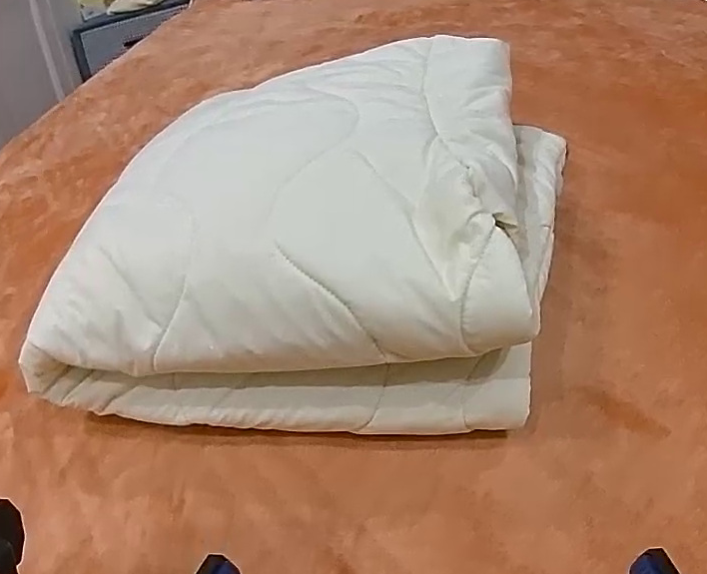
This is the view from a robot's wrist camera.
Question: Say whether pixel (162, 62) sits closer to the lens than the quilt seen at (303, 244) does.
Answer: No.

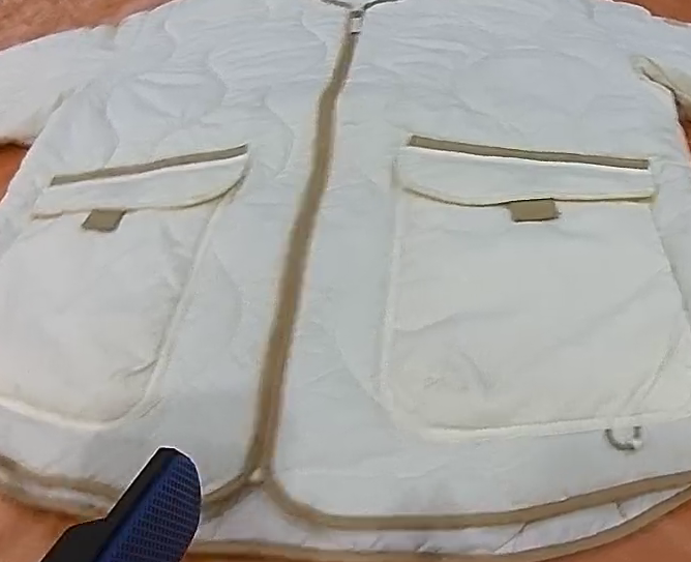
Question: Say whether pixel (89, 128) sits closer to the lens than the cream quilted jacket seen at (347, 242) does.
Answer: No.

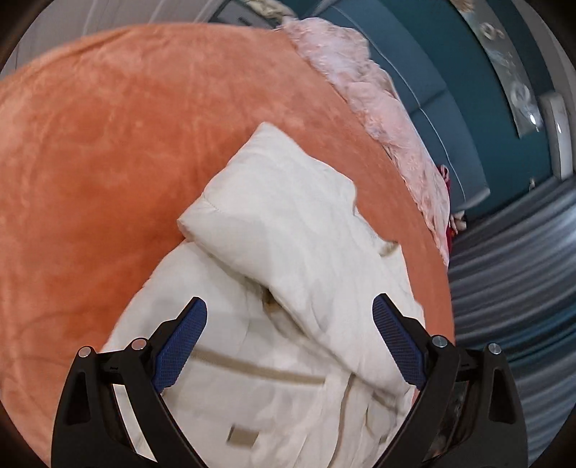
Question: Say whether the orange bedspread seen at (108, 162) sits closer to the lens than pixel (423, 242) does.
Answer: Yes.

